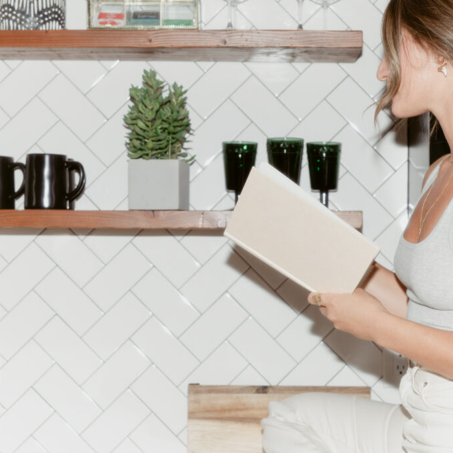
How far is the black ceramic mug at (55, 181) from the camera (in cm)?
142.8
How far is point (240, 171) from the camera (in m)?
1.376
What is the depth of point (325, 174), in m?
1.406
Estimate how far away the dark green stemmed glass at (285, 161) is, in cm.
138.7
